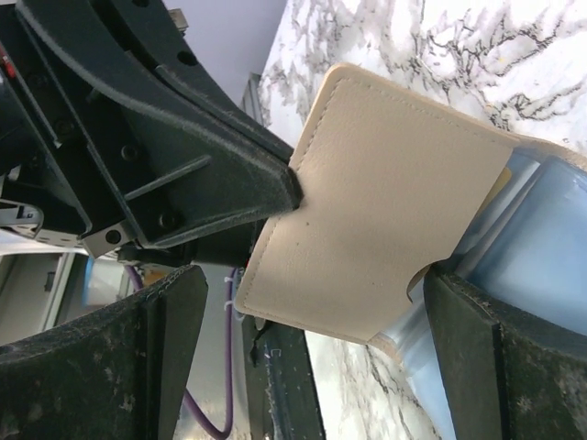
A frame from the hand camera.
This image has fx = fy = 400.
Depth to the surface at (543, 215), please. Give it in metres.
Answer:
0.117
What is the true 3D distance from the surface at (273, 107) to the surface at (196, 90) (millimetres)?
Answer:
323
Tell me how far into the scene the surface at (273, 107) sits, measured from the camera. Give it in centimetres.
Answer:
45.7
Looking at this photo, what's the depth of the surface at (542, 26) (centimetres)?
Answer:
13.5
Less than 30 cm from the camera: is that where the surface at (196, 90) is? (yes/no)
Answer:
Yes.
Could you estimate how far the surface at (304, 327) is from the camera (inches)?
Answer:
5.8
